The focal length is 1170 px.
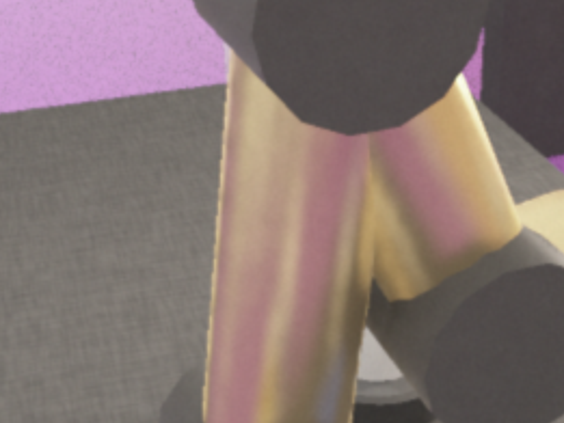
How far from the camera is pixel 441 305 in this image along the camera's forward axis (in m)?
0.55

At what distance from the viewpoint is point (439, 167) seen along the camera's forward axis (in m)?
0.53

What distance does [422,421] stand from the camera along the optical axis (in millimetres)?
826

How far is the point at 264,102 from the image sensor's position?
1.665ft

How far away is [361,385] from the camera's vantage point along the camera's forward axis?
823mm

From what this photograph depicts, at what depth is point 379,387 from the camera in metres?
0.82

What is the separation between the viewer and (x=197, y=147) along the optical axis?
4.266ft

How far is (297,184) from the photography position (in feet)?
1.69

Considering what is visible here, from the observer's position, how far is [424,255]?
1.800 feet
